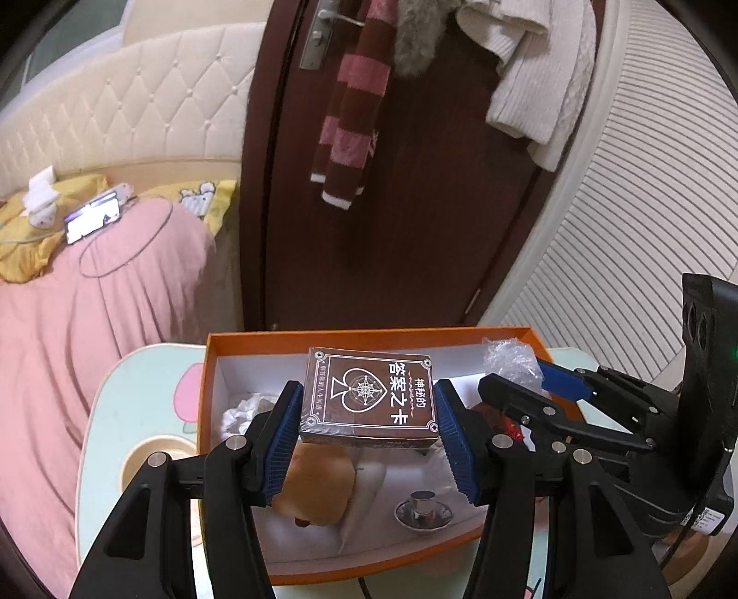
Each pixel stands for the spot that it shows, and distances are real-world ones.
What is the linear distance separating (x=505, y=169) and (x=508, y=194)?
3.05 inches

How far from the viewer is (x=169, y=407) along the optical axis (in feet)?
0.54

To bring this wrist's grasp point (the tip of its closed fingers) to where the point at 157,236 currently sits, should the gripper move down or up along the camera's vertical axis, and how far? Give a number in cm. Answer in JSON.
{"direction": "up", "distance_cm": 17.2}

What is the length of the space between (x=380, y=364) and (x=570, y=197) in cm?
81.9

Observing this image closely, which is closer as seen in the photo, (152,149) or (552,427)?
(552,427)

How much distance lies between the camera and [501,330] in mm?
209

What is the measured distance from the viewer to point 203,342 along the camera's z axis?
1.507 feet

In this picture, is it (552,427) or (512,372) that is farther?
(512,372)

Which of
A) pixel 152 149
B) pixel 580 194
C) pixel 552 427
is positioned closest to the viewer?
pixel 552 427

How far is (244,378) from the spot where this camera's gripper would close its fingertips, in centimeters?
8.7

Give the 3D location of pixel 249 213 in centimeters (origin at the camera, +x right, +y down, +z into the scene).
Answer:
(-29.1, -24.5, 61.8)

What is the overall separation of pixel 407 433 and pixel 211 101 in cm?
69.8

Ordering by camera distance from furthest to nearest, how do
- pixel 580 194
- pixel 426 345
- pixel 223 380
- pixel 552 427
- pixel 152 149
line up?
pixel 580 194 > pixel 152 149 > pixel 426 345 > pixel 223 380 > pixel 552 427

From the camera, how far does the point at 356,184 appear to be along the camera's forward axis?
0.53m

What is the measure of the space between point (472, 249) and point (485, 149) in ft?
0.98

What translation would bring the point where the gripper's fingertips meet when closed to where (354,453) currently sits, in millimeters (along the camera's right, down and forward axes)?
(-9, 57, 39)

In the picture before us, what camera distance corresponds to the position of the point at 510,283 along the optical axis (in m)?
0.84

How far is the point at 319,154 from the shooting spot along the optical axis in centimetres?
53.2

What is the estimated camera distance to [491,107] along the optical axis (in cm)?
46.3

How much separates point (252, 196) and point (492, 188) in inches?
23.95

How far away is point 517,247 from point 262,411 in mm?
858

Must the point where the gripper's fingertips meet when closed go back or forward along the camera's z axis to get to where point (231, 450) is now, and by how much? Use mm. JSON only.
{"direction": "back", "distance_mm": 63}

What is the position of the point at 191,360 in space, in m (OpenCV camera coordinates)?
(-0.144, 0.038, 0.196)

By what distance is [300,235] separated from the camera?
69.8 cm

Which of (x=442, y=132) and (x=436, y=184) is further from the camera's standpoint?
(x=436, y=184)

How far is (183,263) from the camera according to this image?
404 millimetres

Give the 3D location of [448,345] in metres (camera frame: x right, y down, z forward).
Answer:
(0.058, 0.023, 0.201)
